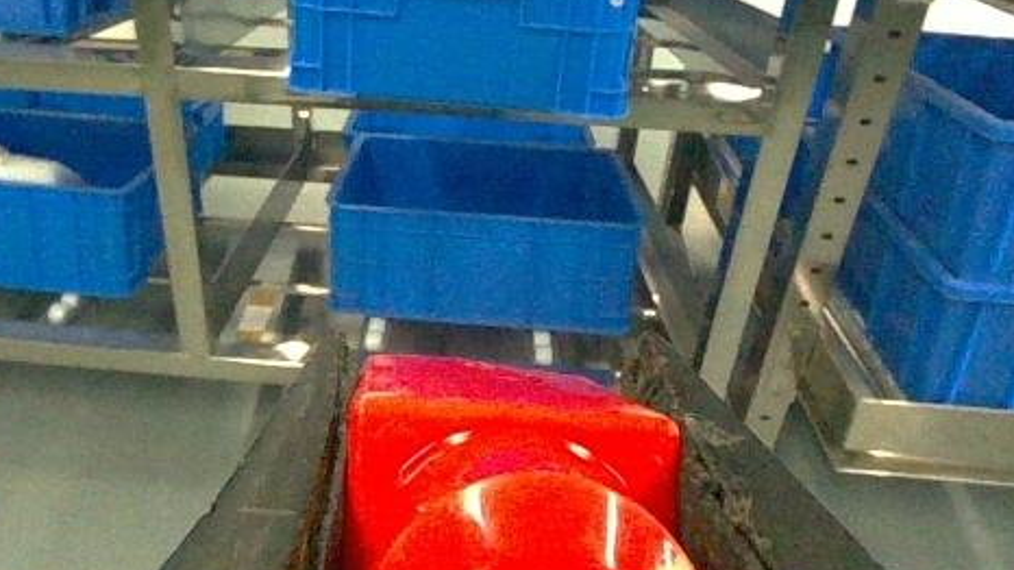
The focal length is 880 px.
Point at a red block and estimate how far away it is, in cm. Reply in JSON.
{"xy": [514, 544], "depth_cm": 6.4}
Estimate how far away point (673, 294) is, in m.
1.32
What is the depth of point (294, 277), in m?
1.64
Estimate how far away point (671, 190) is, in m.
1.70
